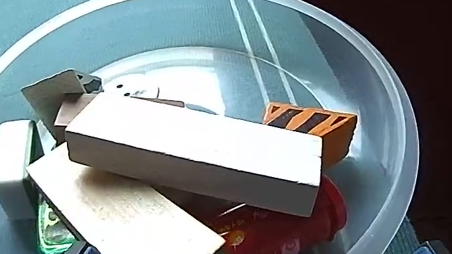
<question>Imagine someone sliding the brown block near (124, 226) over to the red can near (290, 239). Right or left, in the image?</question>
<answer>Right.</answer>
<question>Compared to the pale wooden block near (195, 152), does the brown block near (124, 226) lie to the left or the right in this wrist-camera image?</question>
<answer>Left.</answer>
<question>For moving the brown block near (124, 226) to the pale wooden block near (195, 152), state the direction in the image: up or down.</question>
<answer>Up.</answer>
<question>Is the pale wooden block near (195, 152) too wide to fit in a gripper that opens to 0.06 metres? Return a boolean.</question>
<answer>False</answer>
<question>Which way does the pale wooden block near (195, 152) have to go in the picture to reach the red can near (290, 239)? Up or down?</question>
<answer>Down.</answer>
